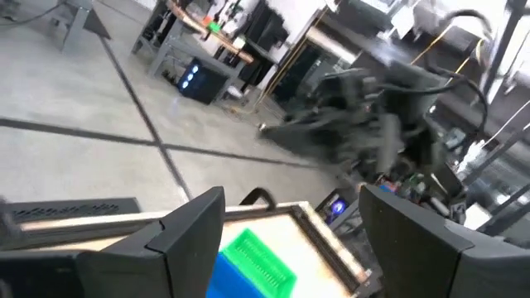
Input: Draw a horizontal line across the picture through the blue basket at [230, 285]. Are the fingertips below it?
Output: No.
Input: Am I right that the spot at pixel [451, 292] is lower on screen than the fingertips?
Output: Yes.
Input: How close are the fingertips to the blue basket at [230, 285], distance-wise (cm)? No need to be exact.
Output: 41 centimetres.
